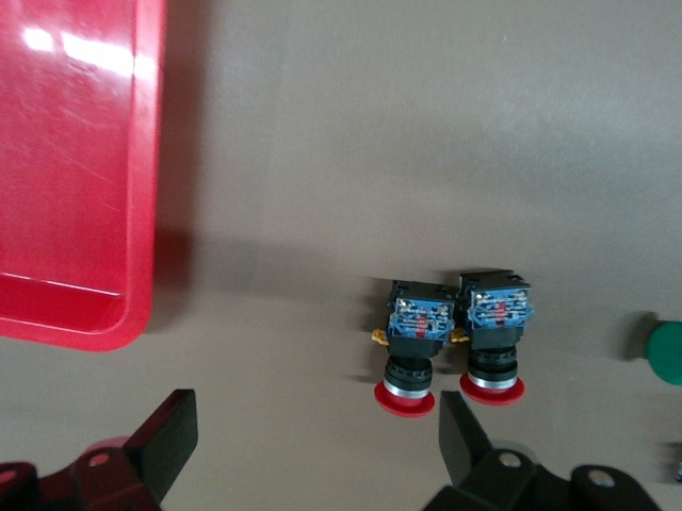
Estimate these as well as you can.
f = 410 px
Prompt: tell me up or down in the wrist image to point at the red tray at column 79, row 61
Reply in plain English.
Response: Go up to aim at the red tray at column 79, row 61.

Prompt: Do we move right or left to line up with the red tray at column 79, row 61? Reply in plain English.
Response: Pretty sure it's left.

Prompt: How far forward must the end effector still travel before its fingertips draw level with the red tray at column 79, row 61? Reply in plain English.
Response: Around 6.5 cm forward.

